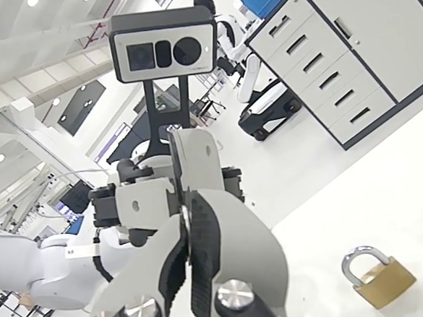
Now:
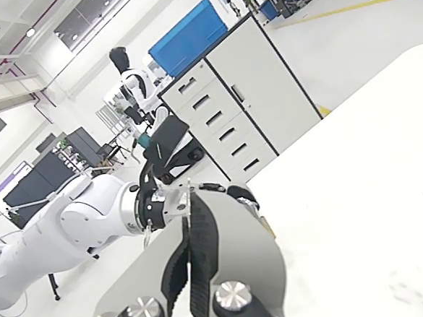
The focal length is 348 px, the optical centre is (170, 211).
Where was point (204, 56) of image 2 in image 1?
out of view
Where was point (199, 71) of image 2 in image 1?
[293, 7]
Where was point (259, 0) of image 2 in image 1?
out of view
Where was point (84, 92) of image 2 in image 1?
hidden
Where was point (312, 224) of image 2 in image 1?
out of view
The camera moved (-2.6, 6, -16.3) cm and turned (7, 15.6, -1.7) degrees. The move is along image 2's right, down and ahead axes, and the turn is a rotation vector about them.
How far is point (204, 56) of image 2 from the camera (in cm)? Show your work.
Same point in image 1: out of view, so can't triangulate
Depth ≈ 197.7 cm
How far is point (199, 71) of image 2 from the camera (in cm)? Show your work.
Same point in image 1: (293, 7)
Lens distortion: small
Corrected for the turn = (293, 7) rotated by (-7, -15.6, 1.7) degrees = (194, 72)
Disparity in x = 194 − 199 = -5 px, too small to triangulate
Depth ≈ 201.8 cm
